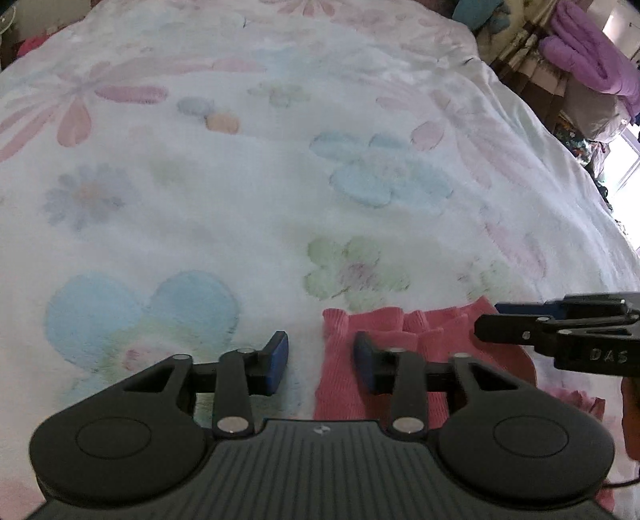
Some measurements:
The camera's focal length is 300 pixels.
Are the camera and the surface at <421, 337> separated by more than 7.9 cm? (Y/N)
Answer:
Y
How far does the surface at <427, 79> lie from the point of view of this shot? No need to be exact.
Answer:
about 58 cm
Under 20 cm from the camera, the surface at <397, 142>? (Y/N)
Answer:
N
